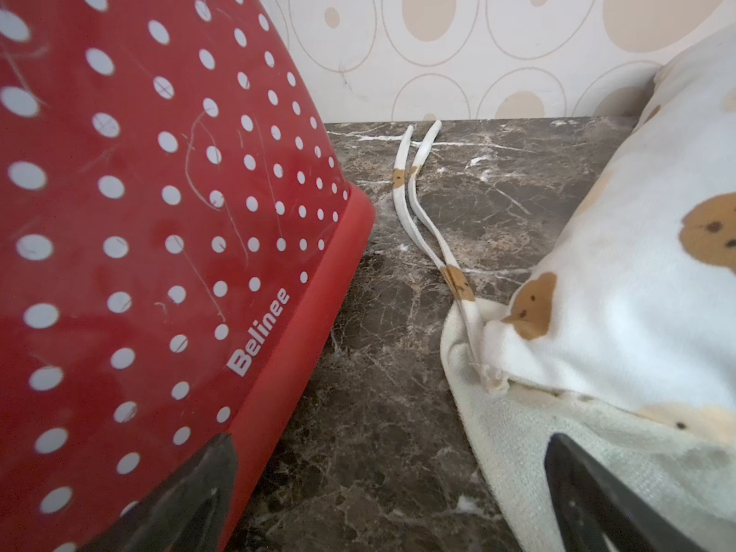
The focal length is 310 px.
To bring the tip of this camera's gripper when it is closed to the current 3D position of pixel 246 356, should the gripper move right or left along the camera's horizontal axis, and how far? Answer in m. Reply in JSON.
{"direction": "left", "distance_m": 0.062}

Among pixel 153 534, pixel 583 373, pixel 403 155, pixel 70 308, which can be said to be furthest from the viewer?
pixel 403 155

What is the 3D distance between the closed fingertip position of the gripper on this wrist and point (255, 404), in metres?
0.079

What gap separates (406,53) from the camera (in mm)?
366

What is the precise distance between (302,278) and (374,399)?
0.077m

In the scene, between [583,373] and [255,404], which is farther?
[255,404]

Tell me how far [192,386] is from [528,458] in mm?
150

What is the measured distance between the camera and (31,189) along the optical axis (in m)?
0.086

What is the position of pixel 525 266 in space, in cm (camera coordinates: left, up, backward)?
(-11.3, 0.7, -21.3)

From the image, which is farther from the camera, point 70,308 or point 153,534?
point 70,308

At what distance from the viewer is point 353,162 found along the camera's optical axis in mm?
341

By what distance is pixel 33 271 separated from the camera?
0.087 m

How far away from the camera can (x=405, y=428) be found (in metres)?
0.166

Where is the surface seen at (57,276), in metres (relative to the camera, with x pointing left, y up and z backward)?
(0.084, 0.000, -0.091)

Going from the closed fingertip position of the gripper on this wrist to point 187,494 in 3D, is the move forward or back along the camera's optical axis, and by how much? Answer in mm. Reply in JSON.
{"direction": "back", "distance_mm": 18}

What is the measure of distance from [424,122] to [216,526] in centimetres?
38.1

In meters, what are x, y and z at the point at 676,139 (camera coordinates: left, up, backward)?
(-0.156, 0.065, -0.144)

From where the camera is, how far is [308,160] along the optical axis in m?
0.177

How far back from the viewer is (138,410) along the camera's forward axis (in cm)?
11.0

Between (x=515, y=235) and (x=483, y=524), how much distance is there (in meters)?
0.178

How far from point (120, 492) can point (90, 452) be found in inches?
0.73

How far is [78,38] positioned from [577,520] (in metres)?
0.186

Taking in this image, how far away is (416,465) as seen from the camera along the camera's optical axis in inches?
6.10

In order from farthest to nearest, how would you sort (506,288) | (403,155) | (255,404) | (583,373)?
(403,155) > (506,288) > (255,404) > (583,373)

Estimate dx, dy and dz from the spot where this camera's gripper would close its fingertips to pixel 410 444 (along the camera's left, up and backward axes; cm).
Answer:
(-1.5, -3.2, -6.6)

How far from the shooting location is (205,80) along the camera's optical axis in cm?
12.4

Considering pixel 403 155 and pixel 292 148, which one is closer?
pixel 292 148
